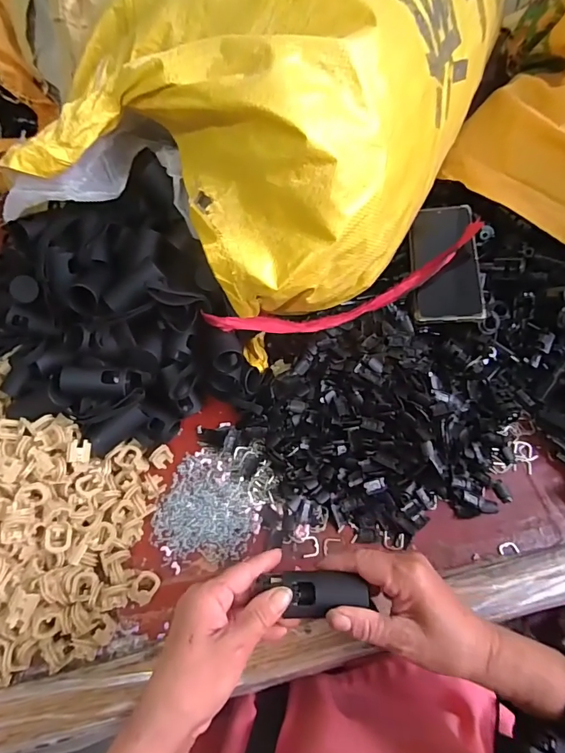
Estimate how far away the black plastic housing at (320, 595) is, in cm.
30.2
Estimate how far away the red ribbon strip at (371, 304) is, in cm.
48.7
